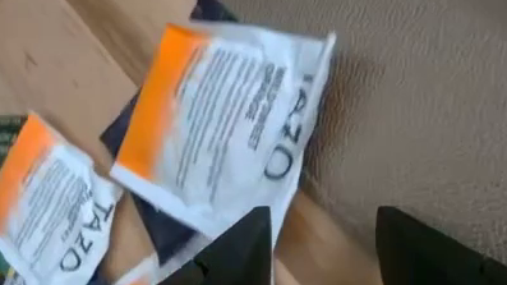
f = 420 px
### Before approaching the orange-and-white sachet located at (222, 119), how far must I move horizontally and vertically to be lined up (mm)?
32 millimetres left, 20 millimetres up

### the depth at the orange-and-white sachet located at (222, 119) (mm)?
130 millimetres

